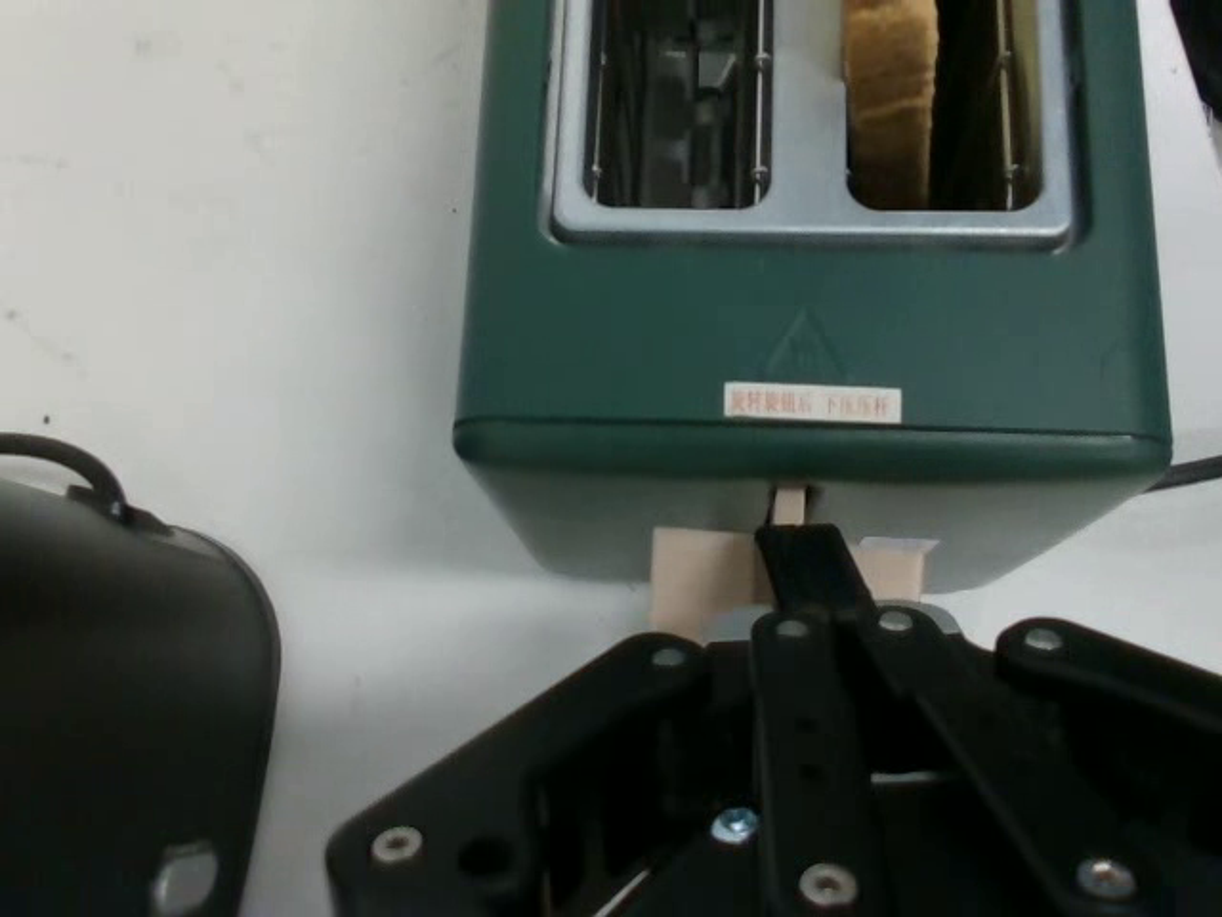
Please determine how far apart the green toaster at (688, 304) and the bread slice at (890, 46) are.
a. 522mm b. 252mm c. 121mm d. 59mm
d.

